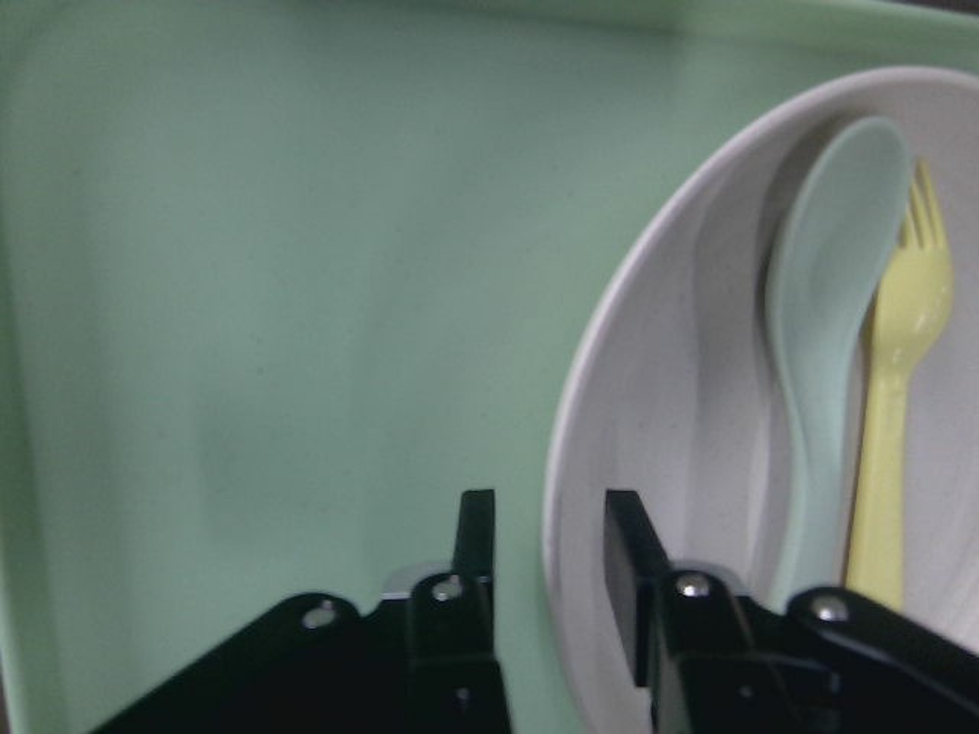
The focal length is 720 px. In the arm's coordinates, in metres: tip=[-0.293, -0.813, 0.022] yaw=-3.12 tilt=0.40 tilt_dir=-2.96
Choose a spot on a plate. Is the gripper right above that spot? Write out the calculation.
Plate: pixel (670, 413)
Where the gripper would land: (553, 538)
Error right in the picture ≈ 0.028 m
Error up in the picture ≈ 0.025 m
Picture right, in the arm's axes = (cos(yaw), sin(yaw)) = (cos(-3.12), sin(-3.12)) = (-1.000, -0.022)
Picture up, in the arm's axes = (-sin(yaw), cos(yaw)) = (0.022, -1.000)
Move = error right × picture right + error up × picture up = 0.028 × (-1.000, -0.022) + 0.025 × (0.022, -1.000) = (-0.027, -0.026) m
New position = tip + move = (-0.293, -0.813) + (-0.027, -0.026) = (-0.320, -0.839) m
Distance to move = √((-0.027)² + (-0.026)²) = 0.037 m
Lined up (within 0.02 m)? 0.037 ≥ 0.02, so no
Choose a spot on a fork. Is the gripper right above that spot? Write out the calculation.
Fork: pixel (912, 305)
Where the gripper would land: (553, 538)
Error right in the picture ≈ 0.089 m
Error up in the picture ≈ 0.049 m
Picture right, in the arm's axes = (cos(yaw), sin(yaw)) = (cos(-3.12), sin(-3.12)) = (-1.000, -0.022)
Picture up, in the arm's axes = (-sin(yaw), cos(yaw)) = (0.022, -1.000)
Move = error right × picture right + error up × picture up = 0.089 × (-1.000, -0.022) + 0.049 × (0.022, -1.000) = (-0.088, -0.051) m
New position = tip + move = (-0.293, -0.813) + (-0.088, -0.051) = (-0.381, -0.864) m
Distance to move = √((-0.088)² + (-0.051)²) = 0.102 m
Lined up (within 0.02 m)? 0.102 ≥ 0.02, so no
